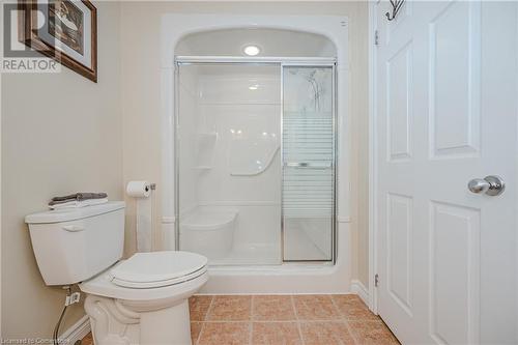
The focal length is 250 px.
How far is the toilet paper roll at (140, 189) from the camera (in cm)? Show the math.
Endpoints: (125, 189), (152, 189)
Real span ≈ 17.9 cm
Span in the image = 152 − 125 = 27 px
Distance = focal length × real span ÷ span in the image = 250 × 17.9 ÷ 27 = 165.7 cm
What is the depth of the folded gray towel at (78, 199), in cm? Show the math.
Endpoints: (49, 201), (106, 193)
Real span ≈ 28.0 cm
Span in the image = √((106 − 49)² + (201 − 193)²) = 58 px
Distance = focal length × real span ÷ span in the image = 250 × 28.0 ÷ 58 = 120.7 cm
